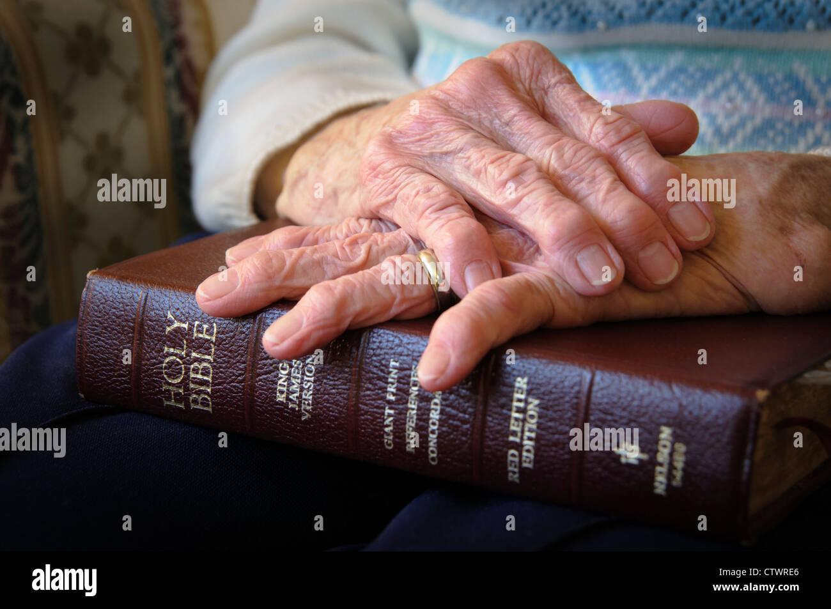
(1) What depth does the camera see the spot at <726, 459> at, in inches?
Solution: 12.5in
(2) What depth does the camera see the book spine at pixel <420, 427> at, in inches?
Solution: 13.9in
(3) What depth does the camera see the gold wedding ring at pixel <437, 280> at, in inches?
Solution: 14.7in
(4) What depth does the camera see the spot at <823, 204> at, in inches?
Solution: 15.6in
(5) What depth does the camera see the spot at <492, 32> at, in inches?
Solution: 19.9in
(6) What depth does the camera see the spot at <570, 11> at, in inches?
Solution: 18.9in
